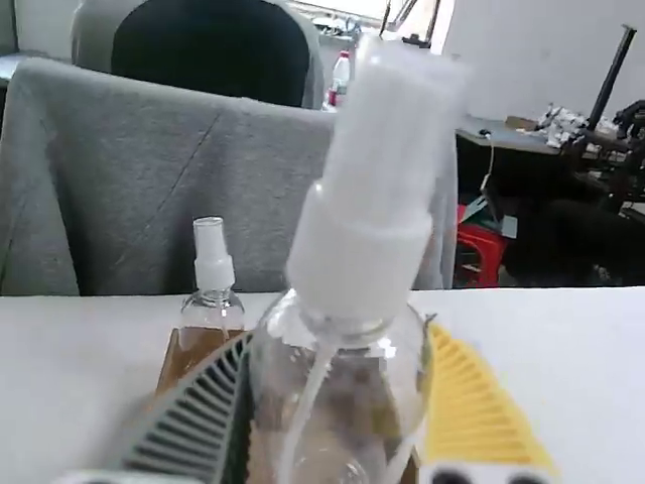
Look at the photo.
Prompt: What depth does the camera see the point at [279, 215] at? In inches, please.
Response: roughly 21.5 in

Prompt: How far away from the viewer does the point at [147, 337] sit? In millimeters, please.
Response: roughly 437 mm

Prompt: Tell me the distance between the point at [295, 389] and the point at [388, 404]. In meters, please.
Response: roughly 0.020 m

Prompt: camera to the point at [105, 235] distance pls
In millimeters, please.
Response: roughly 551 mm

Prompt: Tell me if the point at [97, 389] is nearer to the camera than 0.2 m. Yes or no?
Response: no

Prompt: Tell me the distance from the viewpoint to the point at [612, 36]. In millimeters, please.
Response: roughly 2670 mm

